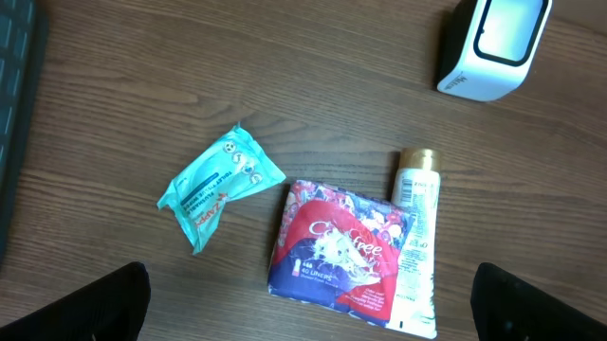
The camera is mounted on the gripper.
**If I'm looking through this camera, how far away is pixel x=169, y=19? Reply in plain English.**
Depth: 361 millimeters.

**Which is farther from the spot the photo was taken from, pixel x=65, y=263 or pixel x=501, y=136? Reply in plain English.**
Pixel x=501, y=136 is further away.

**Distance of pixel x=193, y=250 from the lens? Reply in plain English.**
Around 341 millimeters.

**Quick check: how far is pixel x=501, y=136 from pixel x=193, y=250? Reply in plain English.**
Around 422 millimeters, point to point.

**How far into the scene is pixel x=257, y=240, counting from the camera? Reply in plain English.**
It's about 354 millimeters away.

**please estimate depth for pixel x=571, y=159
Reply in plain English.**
I'd estimate 433 millimeters.

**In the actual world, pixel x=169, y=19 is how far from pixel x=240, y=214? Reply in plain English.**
Around 245 millimeters, point to point.

